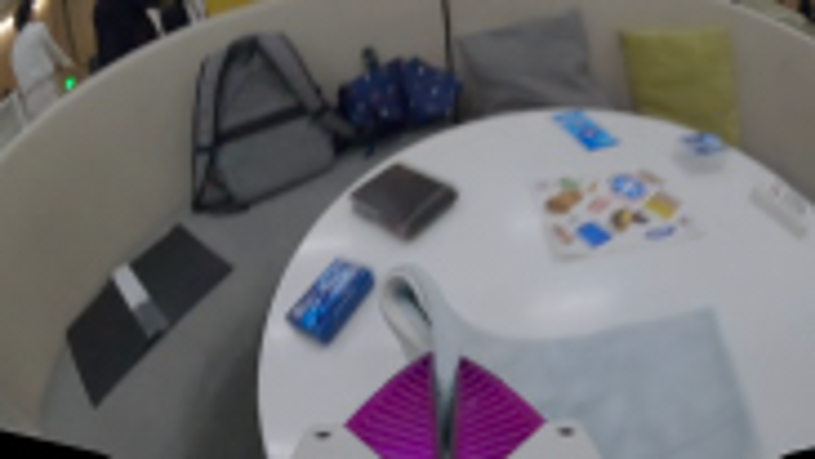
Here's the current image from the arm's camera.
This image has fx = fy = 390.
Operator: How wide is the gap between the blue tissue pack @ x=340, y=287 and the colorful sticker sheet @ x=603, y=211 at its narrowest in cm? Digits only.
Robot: 21
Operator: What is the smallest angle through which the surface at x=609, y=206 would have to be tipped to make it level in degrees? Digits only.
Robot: 1
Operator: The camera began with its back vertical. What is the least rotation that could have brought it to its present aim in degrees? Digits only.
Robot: 41
